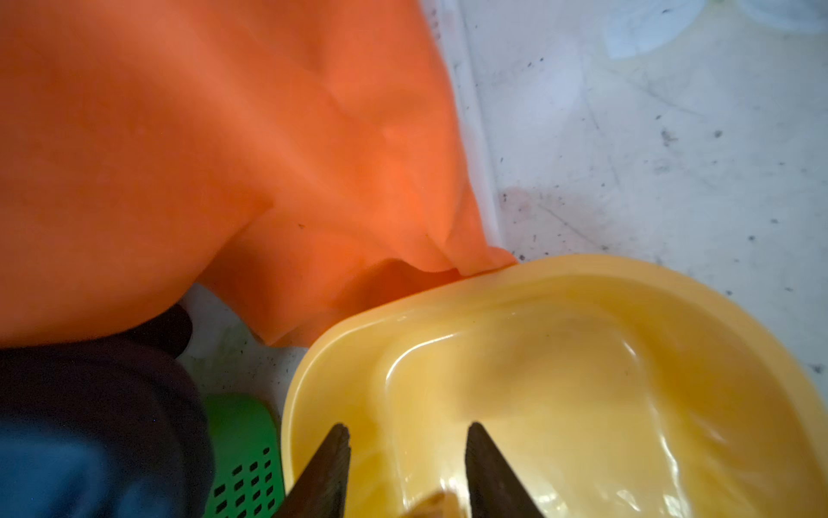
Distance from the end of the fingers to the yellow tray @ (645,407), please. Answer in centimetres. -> 10.4 cm
